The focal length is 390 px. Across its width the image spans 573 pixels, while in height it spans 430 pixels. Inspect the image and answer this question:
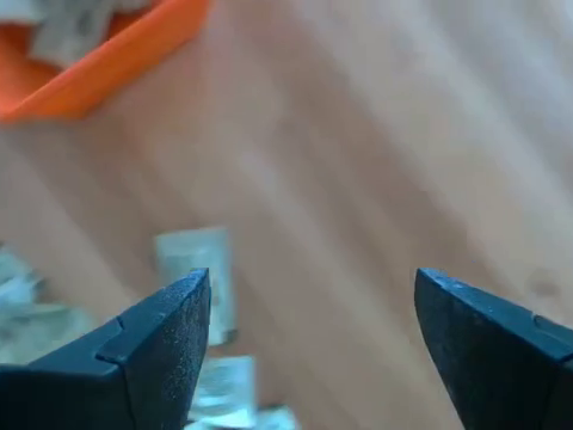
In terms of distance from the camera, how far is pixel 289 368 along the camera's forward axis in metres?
0.211

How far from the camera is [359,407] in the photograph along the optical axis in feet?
0.704

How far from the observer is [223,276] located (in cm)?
20.7

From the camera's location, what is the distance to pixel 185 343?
0.084 meters

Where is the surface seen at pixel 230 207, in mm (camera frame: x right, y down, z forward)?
(-30, -4, 210)

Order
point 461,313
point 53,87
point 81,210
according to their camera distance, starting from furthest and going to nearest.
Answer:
point 81,210
point 53,87
point 461,313

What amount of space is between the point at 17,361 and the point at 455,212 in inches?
9.75

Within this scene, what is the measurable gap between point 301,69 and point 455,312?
0.542 feet

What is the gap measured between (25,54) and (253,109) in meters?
0.120

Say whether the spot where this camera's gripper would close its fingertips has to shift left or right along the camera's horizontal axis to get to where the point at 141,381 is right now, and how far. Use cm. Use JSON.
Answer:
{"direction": "left", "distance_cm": 3.4}

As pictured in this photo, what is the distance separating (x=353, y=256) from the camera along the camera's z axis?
0.214 meters

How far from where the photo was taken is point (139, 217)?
0.675ft

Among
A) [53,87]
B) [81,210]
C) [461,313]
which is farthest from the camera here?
[81,210]

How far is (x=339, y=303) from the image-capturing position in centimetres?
21.4

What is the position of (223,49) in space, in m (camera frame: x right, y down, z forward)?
(-0.034, -0.090, 0.210)

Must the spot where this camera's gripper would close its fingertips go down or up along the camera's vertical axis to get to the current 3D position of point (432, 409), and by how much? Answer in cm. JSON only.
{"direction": "down", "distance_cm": 9.0}

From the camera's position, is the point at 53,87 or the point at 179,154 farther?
the point at 179,154

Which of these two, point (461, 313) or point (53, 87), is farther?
point (53, 87)

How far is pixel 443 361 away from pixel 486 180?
0.159 meters

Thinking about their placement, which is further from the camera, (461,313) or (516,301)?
(516,301)

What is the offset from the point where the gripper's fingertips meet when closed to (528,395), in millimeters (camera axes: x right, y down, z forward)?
(32, 12, -43)

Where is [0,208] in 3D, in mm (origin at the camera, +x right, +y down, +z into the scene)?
(-150, -3, 200)

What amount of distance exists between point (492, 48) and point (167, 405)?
0.798 feet

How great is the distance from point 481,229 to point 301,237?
0.103 metres

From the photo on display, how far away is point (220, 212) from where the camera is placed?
209 mm

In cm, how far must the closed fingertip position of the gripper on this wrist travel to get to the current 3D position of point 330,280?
10.6

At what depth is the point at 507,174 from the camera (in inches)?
8.75
